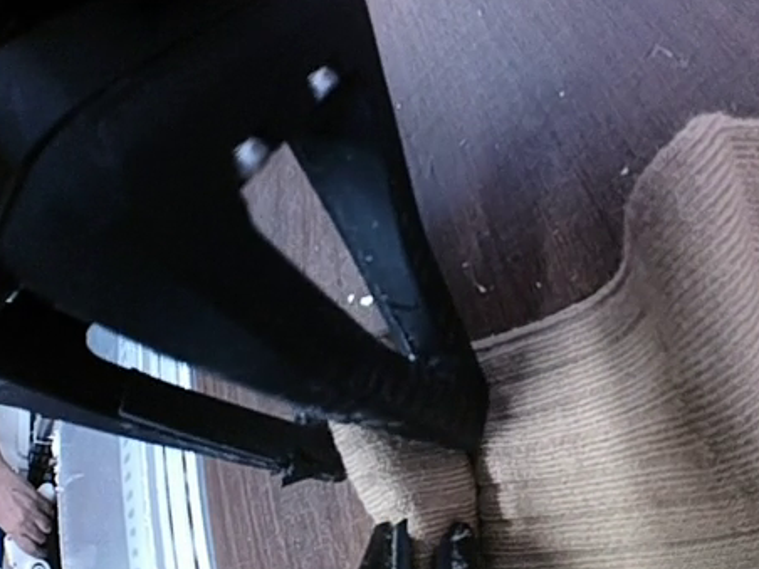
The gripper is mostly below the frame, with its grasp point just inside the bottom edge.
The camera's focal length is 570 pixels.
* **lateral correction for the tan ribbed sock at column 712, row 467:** Right 37 millimeters
